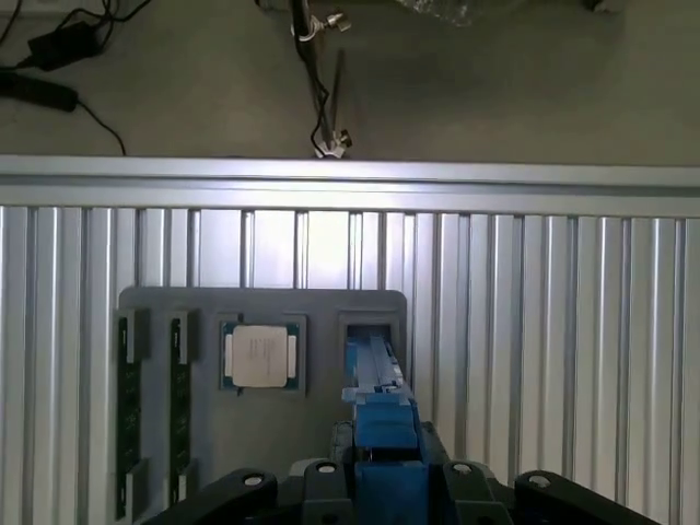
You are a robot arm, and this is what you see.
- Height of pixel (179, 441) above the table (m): 0.024
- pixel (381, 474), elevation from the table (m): 0.199
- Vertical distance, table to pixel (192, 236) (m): 0.000
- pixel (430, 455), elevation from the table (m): 0.191
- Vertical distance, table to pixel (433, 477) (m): 0.197
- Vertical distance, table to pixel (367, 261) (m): 0.000
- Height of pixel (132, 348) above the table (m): 0.032
